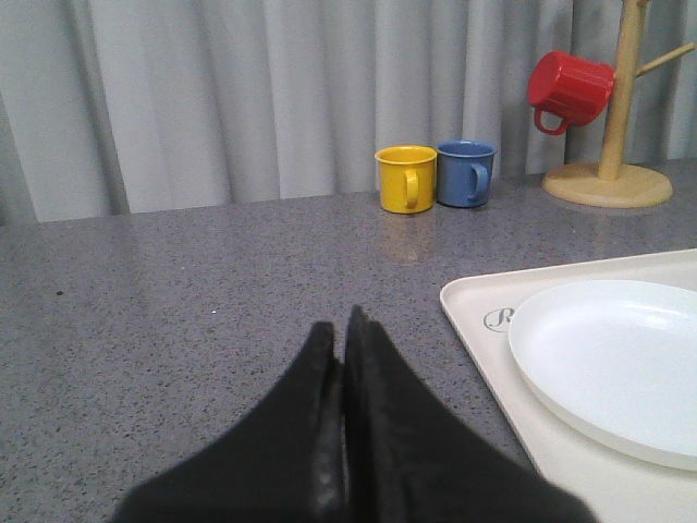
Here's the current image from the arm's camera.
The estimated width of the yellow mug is 7 centimetres.
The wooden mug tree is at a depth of 67 centimetres.
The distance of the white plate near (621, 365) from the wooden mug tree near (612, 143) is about 39 centimetres.
